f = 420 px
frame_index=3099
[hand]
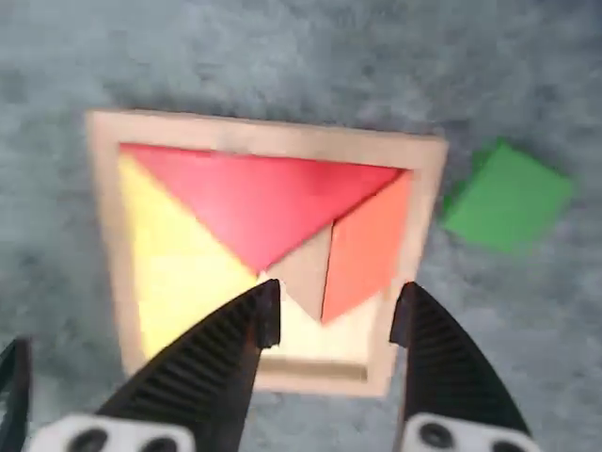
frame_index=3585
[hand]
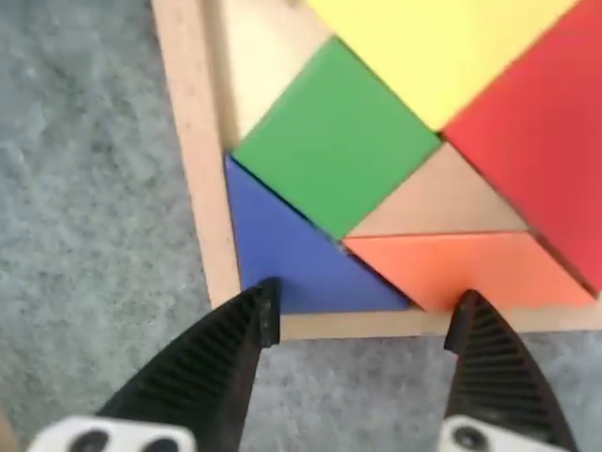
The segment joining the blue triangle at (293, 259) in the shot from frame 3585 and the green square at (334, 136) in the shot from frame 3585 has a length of 0.04 meters.
